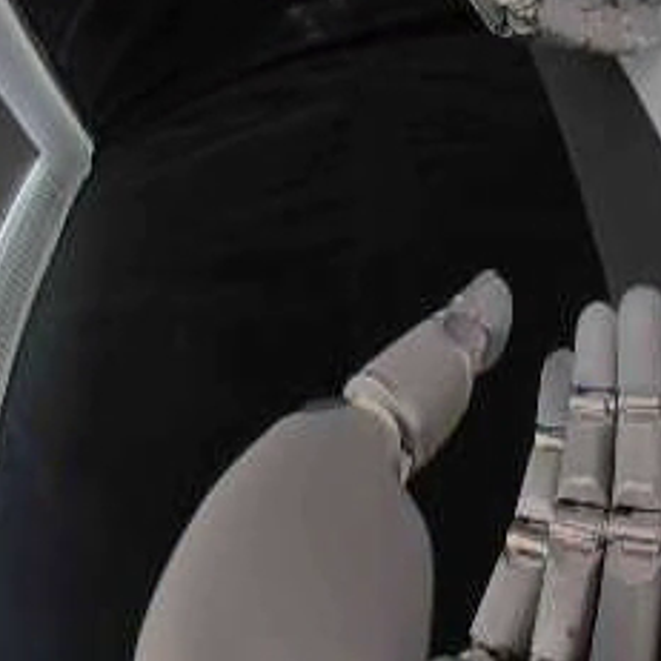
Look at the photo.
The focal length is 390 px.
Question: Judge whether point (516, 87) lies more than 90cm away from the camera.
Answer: Yes.

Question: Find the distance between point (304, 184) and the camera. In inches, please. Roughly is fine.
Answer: 45in.

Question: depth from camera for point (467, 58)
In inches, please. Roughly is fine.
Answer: 53in.

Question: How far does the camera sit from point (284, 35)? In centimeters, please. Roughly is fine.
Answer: 161cm.

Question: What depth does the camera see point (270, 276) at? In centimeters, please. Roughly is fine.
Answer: 98cm.

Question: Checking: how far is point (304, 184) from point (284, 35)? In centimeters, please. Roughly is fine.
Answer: 86cm.

